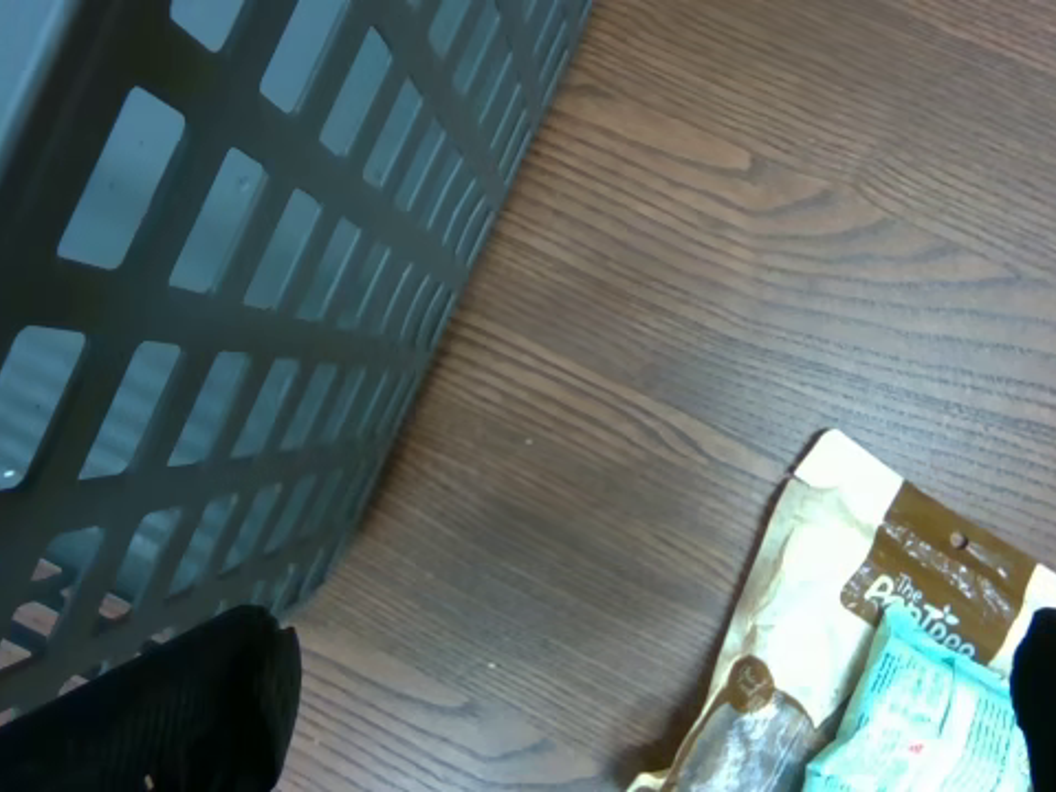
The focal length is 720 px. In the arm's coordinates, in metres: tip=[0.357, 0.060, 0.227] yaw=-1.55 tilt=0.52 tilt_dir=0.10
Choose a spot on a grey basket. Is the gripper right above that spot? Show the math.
Grey basket: at (106, 293)
Going straight down, the gripper lands at: (651, 501)
Gap right in the picture ≈ -0.086 m
Gap up in the picture ≈ 0.051 m
Picture right, in the arm's axes = (cos(yaw), sin(yaw)) = (cos(-1.55), sin(-1.55)) = (0.021, -1.000)
Picture up, in the arm's axes = (-sin(yaw), cos(yaw)) = (1.000, 0.021)
Move = gap right × picture right + gap up × picture up = -0.086 × (0.021, -1.000) + 0.051 × (1.000, 0.021) = (0.049, 0.087) m
New position = tip + move = (0.357, 0.060) + (0.049, 0.087) = (0.406, 0.147) m
Length of the move = √(0.049² + 0.087²) = 0.100 m
Lined up (within 0.02 m)? 0.100 ≥ 0.02, so no
